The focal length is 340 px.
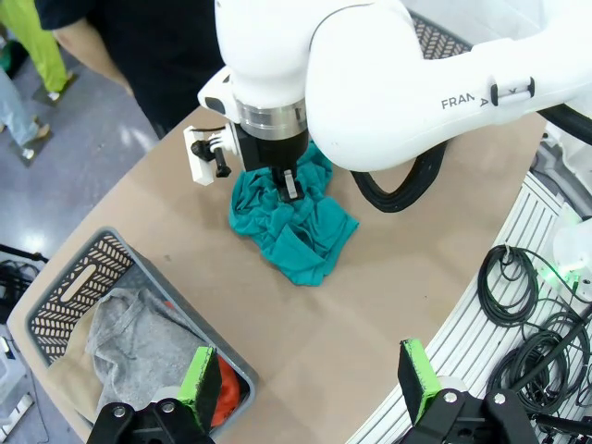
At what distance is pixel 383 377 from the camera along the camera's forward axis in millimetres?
452

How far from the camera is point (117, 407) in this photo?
80 mm

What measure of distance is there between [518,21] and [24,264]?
112.17 inches

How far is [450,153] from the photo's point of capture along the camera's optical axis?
22.62 inches

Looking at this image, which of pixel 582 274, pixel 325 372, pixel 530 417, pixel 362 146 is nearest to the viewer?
pixel 362 146

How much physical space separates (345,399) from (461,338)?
31.1 centimetres

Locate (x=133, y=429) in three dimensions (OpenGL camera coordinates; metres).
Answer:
(-0.046, -0.060, -0.076)

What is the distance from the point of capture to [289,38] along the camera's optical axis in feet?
0.74

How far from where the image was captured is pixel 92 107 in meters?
1.70

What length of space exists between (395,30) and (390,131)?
0.07 meters

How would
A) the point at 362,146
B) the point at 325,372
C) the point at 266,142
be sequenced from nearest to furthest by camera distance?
the point at 362,146 → the point at 266,142 → the point at 325,372

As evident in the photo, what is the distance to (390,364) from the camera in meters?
0.46

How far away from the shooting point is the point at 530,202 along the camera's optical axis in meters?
0.69

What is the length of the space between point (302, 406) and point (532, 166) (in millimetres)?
1835

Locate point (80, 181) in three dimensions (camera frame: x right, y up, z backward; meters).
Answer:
(-1.138, 0.213, -1.532)

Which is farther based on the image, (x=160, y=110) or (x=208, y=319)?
(x=160, y=110)

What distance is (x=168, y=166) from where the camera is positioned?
1.869 feet

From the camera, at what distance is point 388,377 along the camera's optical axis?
0.45 meters

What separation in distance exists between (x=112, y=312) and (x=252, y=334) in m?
0.21

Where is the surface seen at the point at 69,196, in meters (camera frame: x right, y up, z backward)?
(-1.194, 0.134, -1.505)

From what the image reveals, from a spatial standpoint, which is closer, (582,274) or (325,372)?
(325,372)

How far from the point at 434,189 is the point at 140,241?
1.681 feet

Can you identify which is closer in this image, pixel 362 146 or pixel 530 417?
pixel 362 146
